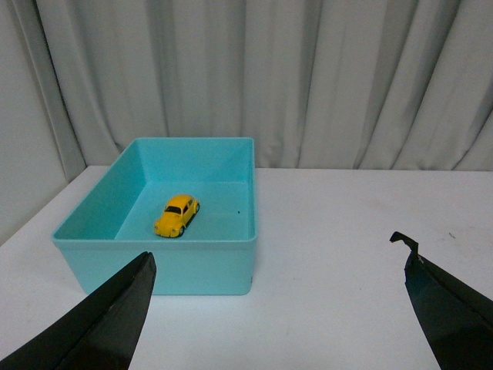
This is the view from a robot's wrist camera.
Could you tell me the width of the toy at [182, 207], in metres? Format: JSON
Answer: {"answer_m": 0.048}
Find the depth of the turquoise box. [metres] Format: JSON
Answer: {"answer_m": 0.477}
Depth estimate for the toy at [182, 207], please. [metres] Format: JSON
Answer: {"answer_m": 0.490}
